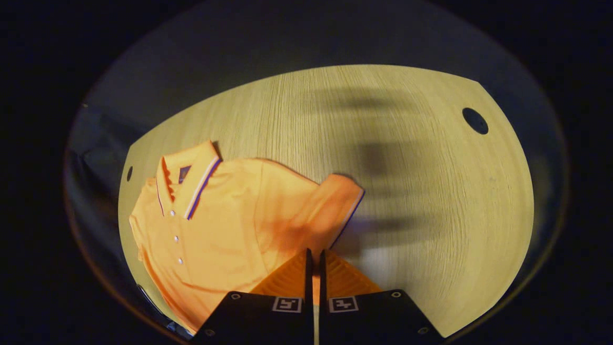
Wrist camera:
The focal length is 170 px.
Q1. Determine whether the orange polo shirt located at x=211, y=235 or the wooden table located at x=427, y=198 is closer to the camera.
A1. wooden table

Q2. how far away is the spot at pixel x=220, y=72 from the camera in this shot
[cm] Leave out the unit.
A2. 22.3

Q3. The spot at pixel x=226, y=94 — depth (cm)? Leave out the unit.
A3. 27.6

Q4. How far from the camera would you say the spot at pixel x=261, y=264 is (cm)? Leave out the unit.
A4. 15.5

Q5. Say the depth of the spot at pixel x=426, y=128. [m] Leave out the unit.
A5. 0.164

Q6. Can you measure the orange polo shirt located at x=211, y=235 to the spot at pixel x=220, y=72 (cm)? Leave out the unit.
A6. 29.9

